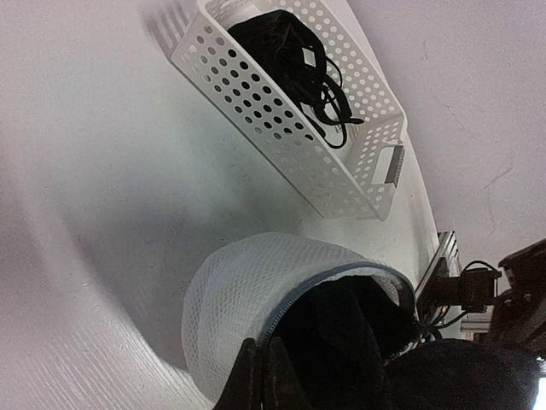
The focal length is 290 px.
further back: the point at (237, 148) or the point at (444, 239): point at (444, 239)
lens-to-point at (119, 260) distance (centimeters): 20.8
direct distance the point at (483, 45)–the point at (464, 245) (centimeters): 48.4
farther of the point at (186, 207) and the point at (483, 45): point at (483, 45)
